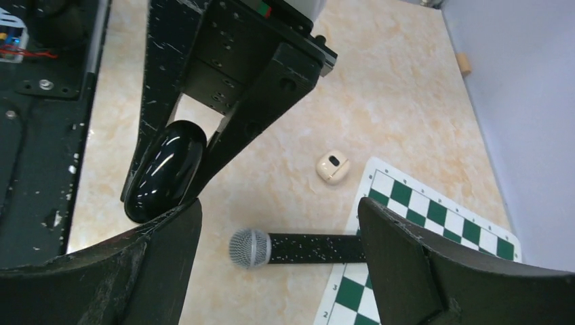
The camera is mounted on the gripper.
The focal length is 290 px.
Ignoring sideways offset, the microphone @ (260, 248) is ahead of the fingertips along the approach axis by 7.0cm.
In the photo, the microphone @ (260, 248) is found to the left of the gripper.
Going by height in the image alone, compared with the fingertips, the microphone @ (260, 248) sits lower.
